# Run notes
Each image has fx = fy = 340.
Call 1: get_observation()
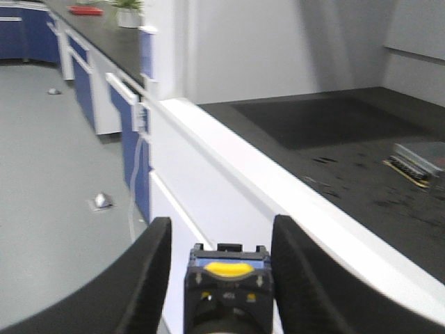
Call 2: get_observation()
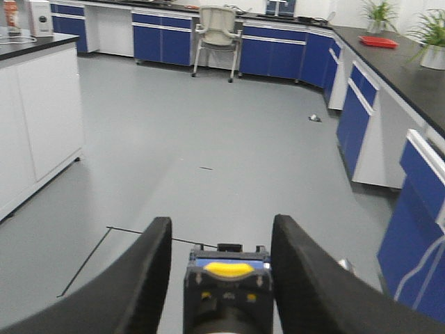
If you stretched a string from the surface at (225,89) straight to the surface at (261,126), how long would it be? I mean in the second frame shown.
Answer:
1172 mm
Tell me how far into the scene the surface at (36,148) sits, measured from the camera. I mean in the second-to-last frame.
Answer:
2422 mm
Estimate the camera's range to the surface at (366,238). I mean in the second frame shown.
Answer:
1790 mm
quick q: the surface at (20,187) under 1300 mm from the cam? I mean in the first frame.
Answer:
no
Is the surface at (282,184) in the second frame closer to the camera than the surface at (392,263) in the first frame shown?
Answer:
no
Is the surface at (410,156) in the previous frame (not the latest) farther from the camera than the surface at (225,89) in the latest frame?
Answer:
no
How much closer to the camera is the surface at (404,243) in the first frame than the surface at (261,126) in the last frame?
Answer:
2639 mm
